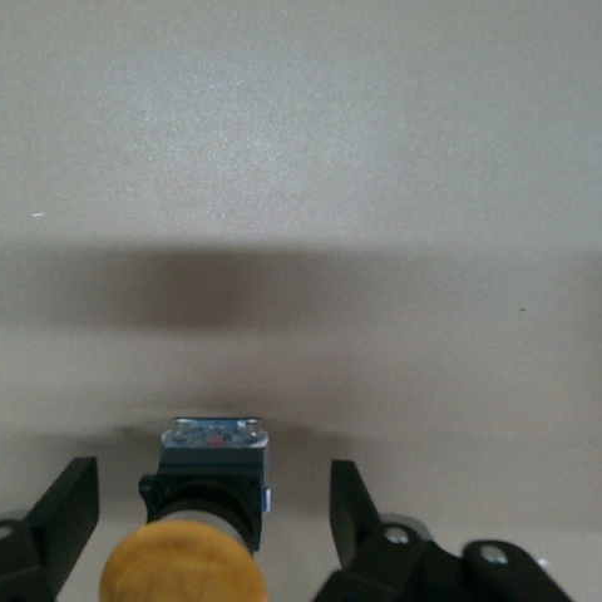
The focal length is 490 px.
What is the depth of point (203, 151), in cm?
16.7
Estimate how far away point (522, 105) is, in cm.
16.7
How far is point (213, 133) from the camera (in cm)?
16.6
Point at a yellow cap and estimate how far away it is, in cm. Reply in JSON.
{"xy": [173, 561], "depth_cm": 10.3}
